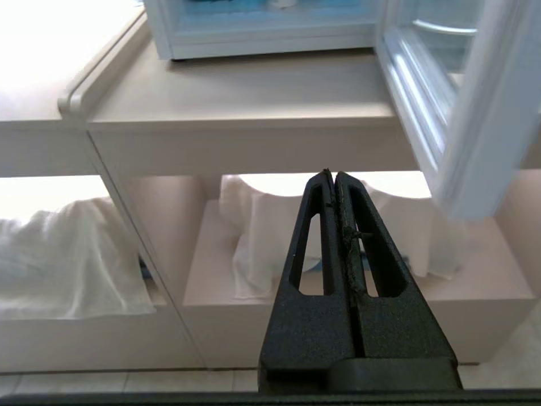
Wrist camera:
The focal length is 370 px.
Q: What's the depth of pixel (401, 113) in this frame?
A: Roughly 41.8cm
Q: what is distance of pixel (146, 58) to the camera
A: Roughly 63.8cm
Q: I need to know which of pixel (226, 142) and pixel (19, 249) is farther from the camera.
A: Pixel (19, 249)
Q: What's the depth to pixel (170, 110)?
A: Roughly 51.2cm
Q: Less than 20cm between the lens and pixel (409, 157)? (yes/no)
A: No
